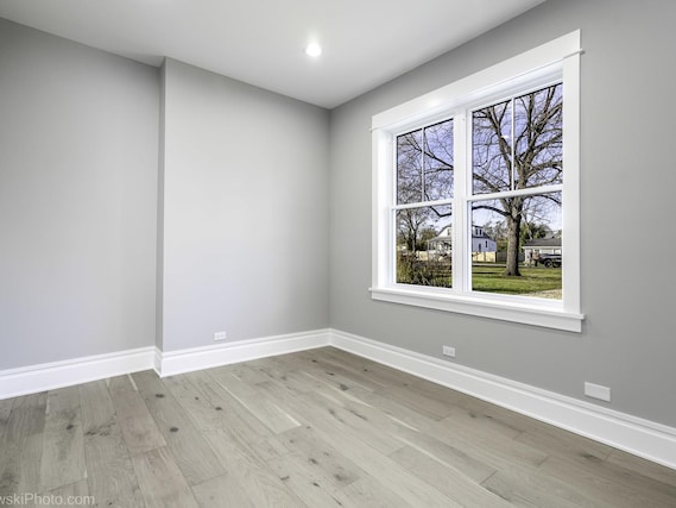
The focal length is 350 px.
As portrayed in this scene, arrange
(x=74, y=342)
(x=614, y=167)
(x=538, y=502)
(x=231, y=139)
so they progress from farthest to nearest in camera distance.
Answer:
(x=231, y=139) → (x=74, y=342) → (x=614, y=167) → (x=538, y=502)

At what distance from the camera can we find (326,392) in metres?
2.93

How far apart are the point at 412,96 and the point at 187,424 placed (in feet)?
11.0

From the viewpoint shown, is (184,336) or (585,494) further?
(184,336)

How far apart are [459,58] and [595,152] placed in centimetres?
140

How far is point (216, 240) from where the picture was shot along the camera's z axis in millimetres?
3518

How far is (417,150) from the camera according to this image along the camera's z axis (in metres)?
3.64

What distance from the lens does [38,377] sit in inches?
109

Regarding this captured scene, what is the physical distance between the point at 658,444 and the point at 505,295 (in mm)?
1204

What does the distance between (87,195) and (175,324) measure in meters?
1.36

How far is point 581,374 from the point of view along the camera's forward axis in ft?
7.70

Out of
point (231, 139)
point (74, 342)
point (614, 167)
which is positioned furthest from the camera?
point (231, 139)

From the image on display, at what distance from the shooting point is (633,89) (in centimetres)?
217

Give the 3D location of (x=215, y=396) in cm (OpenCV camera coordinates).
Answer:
(-97, 113, 278)

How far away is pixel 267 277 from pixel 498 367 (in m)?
2.39

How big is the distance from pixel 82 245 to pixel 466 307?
10.9 feet

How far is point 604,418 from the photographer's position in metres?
2.24

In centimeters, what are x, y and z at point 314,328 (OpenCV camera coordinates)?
(-29, 91, 428)

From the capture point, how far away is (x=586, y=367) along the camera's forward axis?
7.64 feet

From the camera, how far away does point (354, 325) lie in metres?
4.07

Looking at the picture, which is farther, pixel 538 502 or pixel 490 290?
pixel 490 290

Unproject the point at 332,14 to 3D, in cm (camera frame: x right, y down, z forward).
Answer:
(-5, -179, 266)

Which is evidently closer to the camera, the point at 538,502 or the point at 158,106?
the point at 538,502
